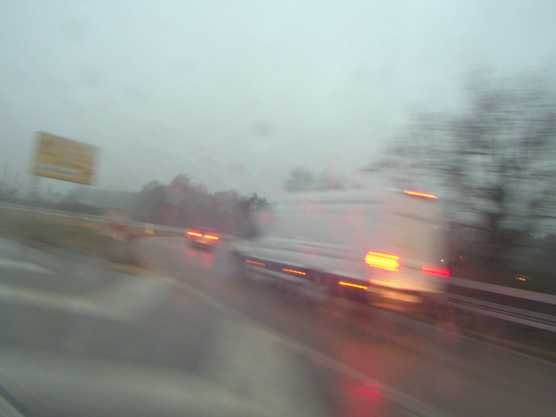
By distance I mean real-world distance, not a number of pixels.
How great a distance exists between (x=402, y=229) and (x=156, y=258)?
6.83 meters

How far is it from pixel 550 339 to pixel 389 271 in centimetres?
717

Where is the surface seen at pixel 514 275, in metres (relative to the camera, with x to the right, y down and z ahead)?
(7.60, 2.08, 11.11)

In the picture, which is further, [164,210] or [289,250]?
[164,210]

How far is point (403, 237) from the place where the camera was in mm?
6445

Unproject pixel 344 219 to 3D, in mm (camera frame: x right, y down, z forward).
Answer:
(1459, 229, 7550)

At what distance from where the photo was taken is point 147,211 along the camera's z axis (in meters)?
9.77

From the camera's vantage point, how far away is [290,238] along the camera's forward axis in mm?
9030

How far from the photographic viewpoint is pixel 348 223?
7.47 m

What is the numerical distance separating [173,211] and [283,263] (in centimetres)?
363

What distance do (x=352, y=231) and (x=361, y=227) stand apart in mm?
253

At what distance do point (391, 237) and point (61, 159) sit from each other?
14.2 meters

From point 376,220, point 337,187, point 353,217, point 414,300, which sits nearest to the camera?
point 414,300

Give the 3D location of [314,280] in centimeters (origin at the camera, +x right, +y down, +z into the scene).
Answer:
(85, 161, 796)

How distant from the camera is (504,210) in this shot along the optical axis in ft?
52.3

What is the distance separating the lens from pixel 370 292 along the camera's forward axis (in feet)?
21.6

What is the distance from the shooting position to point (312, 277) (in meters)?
8.02

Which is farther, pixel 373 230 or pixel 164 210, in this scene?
pixel 164 210

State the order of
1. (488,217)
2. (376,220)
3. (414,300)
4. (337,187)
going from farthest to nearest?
1. (488,217)
2. (337,187)
3. (376,220)
4. (414,300)

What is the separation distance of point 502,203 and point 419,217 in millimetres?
12018

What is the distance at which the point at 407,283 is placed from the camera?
251 inches

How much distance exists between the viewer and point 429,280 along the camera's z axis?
21.9ft

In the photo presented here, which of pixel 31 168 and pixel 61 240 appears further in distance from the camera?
pixel 31 168
